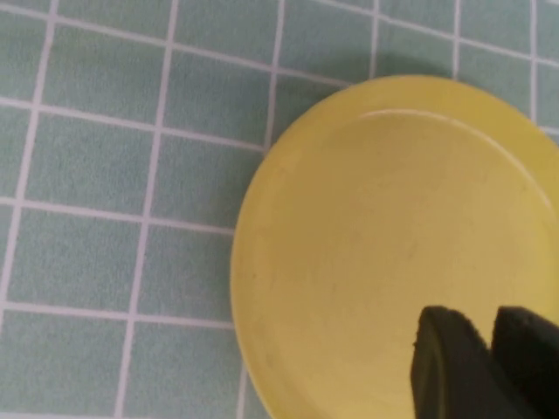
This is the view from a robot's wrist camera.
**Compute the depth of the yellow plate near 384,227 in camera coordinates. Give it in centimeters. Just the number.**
24.7

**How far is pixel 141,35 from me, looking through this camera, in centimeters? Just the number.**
23.4

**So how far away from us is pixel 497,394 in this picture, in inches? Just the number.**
3.1

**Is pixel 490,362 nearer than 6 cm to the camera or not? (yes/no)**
no

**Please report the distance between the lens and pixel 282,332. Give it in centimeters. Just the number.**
22.6

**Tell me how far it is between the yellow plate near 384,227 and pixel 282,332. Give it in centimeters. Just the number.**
6.9

